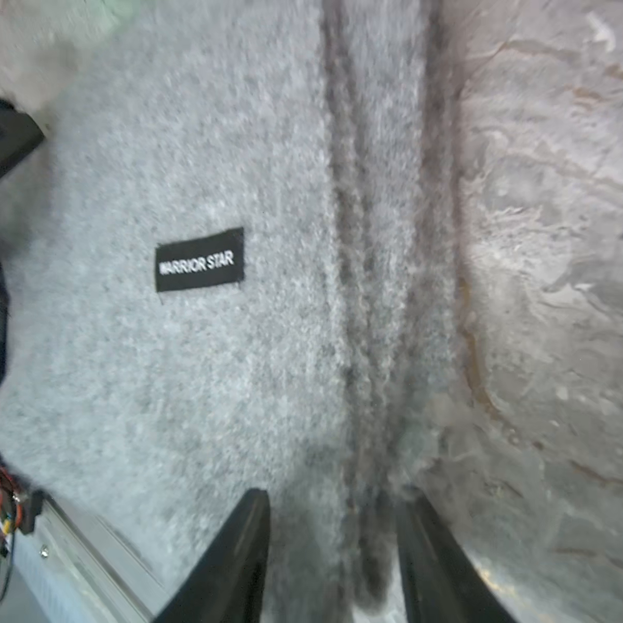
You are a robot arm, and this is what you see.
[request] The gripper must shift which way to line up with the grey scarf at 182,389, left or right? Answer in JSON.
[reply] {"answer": "left"}
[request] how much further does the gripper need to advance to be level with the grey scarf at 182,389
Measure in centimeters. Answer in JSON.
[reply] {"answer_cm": 3.8}
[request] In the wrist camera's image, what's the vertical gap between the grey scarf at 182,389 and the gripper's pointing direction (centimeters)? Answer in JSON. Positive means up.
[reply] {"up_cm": 0.7}
